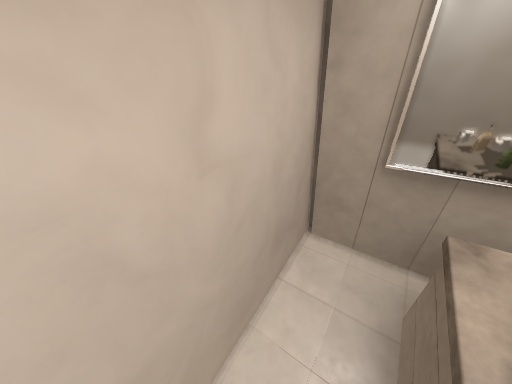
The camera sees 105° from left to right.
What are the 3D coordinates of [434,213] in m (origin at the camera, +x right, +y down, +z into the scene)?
(1.251, 0.151, 1.383)

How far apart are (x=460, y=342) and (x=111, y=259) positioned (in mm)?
1118

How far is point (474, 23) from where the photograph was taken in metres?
0.868

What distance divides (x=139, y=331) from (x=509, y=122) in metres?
1.848

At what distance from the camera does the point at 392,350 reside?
130.6cm

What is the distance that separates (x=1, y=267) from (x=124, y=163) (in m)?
0.295

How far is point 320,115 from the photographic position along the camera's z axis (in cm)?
158.3

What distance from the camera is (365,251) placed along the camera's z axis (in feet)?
6.198

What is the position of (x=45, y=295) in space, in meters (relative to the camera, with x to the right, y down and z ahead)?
(-0.476, 0.234, 0.446)

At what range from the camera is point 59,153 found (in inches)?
15.94

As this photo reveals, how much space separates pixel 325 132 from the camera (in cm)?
152.0

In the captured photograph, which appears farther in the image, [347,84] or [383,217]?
[383,217]

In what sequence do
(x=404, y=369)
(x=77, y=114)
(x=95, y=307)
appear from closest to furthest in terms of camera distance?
(x=77, y=114), (x=95, y=307), (x=404, y=369)

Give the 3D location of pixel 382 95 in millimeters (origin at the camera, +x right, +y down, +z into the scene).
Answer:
(775, -591, 1209)

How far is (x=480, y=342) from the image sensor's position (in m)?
0.642

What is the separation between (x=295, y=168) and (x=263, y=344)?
1.286m

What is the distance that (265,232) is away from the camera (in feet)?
4.395

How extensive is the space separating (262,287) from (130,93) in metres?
1.512

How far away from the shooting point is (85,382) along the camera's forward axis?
57.4 cm

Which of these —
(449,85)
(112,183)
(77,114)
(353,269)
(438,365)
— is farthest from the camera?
(353,269)

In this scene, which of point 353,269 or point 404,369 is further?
point 353,269

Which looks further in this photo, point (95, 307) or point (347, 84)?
point (347, 84)

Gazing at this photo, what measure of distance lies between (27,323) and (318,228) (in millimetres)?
2017
